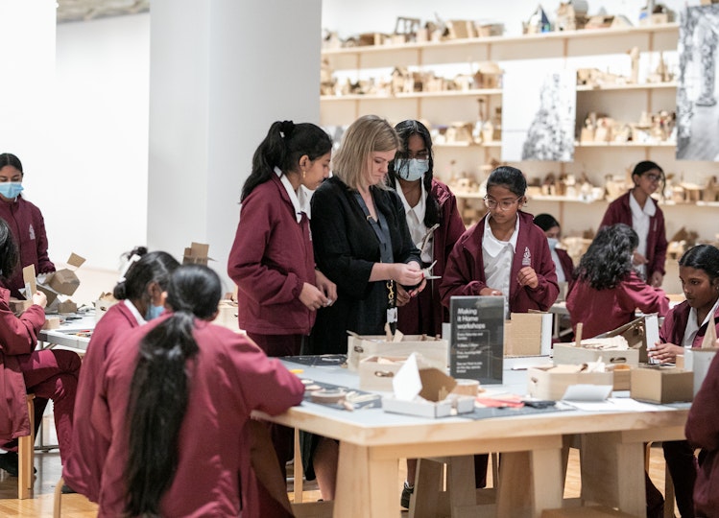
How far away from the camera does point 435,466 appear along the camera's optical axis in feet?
14.6

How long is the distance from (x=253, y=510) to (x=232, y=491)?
0.14 meters

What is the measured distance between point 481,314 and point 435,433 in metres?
0.70

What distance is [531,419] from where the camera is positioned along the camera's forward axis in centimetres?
321

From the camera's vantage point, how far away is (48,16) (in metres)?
7.62

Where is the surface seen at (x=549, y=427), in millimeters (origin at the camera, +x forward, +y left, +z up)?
(3244, -532, -471)

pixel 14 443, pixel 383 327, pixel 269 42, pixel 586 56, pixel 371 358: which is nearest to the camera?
pixel 371 358

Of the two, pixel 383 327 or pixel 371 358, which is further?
pixel 383 327

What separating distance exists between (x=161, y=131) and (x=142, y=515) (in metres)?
3.96

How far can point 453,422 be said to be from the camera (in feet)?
10.2

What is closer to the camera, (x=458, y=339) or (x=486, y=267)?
(x=458, y=339)

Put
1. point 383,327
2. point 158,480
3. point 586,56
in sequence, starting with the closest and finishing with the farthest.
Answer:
point 158,480
point 383,327
point 586,56

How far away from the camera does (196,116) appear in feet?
21.6

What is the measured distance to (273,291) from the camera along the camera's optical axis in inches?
162

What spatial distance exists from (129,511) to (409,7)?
8648 mm

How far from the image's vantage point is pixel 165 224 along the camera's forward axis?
22.3 feet

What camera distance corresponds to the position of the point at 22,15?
7555 mm

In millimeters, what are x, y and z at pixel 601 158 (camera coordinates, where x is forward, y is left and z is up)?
(9703, -2024, 839)

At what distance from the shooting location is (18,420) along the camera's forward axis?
16.1 ft

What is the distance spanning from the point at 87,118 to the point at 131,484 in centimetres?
1099

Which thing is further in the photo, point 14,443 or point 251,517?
point 14,443

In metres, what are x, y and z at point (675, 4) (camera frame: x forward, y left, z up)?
(9.02, -2.46, 1.98)

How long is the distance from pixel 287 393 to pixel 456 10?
26.3 feet
